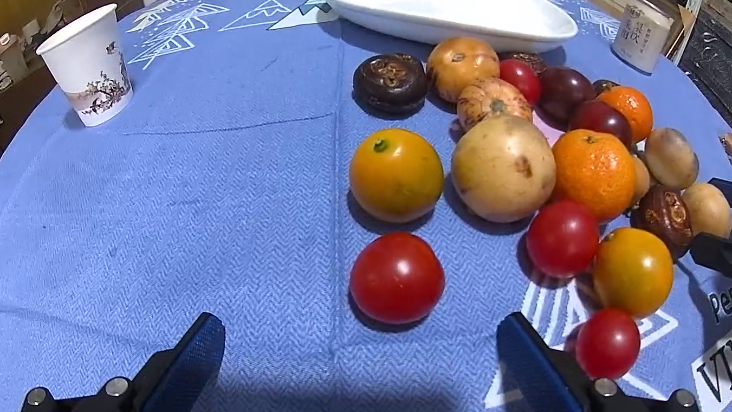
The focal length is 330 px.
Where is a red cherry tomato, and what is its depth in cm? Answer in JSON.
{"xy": [397, 276], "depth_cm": 9.9}
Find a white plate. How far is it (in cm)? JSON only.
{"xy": [415, 2], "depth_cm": 30.4}
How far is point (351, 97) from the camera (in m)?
0.194
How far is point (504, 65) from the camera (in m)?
0.176
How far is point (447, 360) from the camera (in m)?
0.106
